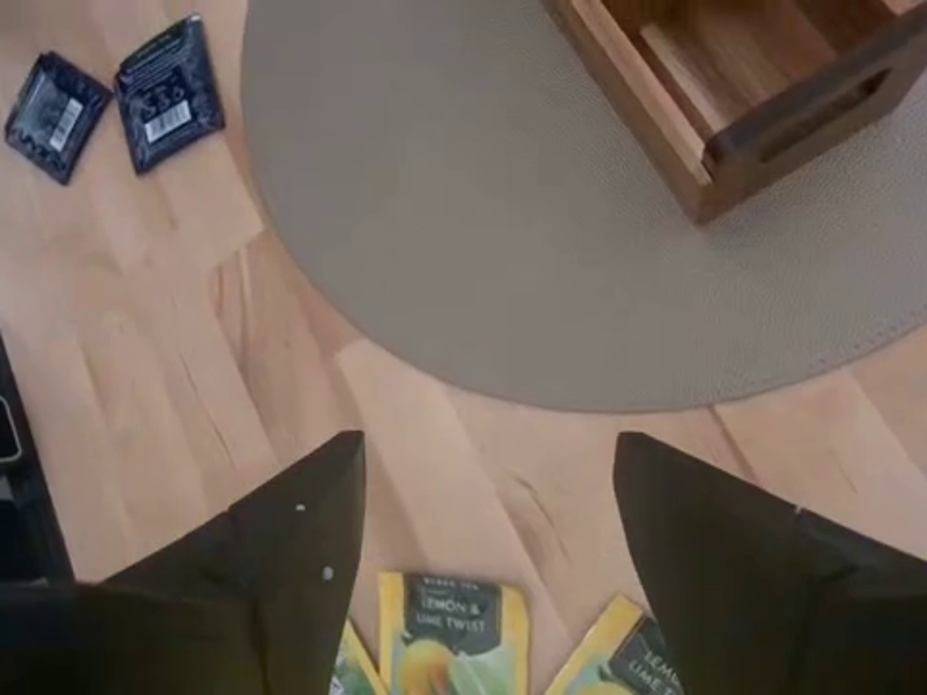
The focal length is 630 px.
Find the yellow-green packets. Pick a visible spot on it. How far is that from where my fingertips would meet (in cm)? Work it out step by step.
Where the fingertips would meet: at (499, 459), depth: about 10.9 cm
Yellow-green packets: at (449, 632), depth: about 26.3 cm
Ahead = object depth - fingertip depth = 26.3 - 10.9 = 15.4 cm
Right of the fingertips: about -0.6 cm
Down from the fingertips: about 9.9 cm
Straight-line distance = sqrt(ahead^2 + right^2 + down^2) = sqrt(15.4^2 + (-0.6)^2 + 9.9^2) = 18.3 cm
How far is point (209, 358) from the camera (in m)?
0.33
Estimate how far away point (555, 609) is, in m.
0.25
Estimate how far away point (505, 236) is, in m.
0.28
